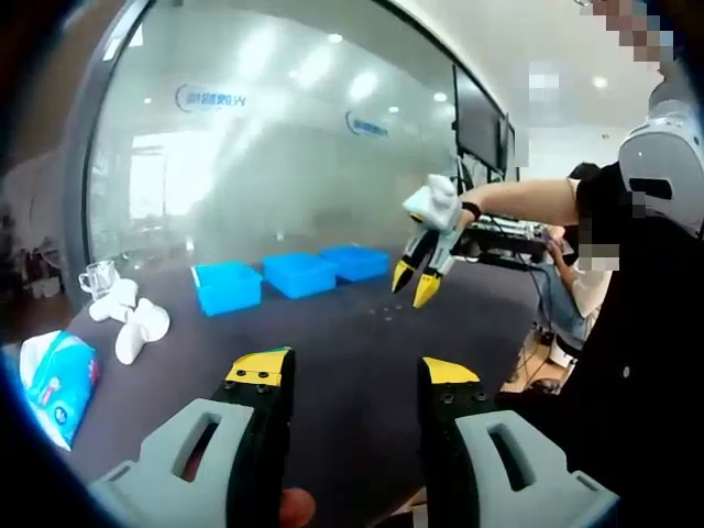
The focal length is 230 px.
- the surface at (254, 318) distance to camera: 37 centimetres
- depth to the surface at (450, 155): 129 centimetres
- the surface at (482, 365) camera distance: 24 centimetres
